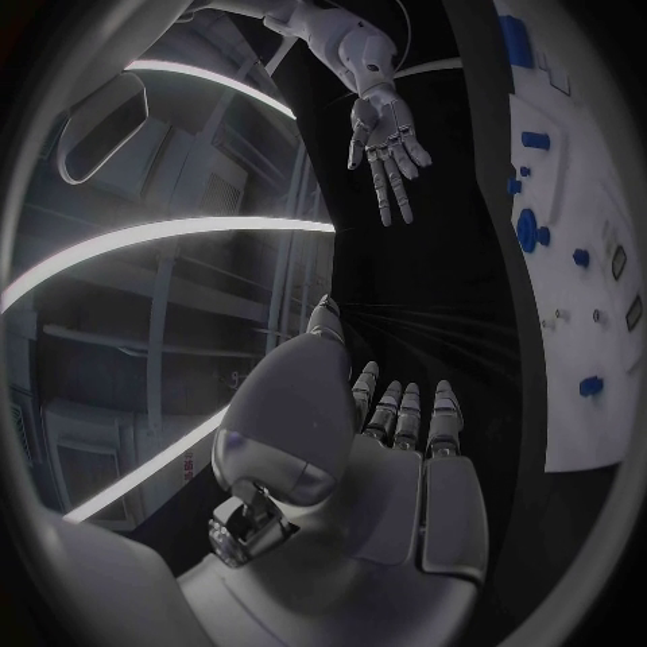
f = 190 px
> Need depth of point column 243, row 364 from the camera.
2.27 m
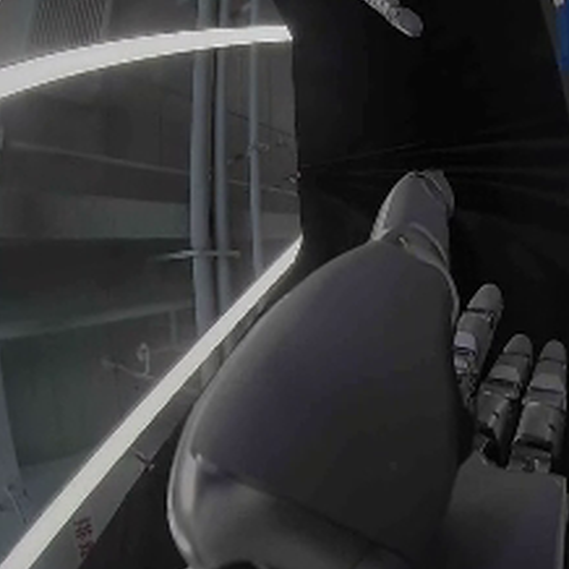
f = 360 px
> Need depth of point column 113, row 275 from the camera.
2.25 m
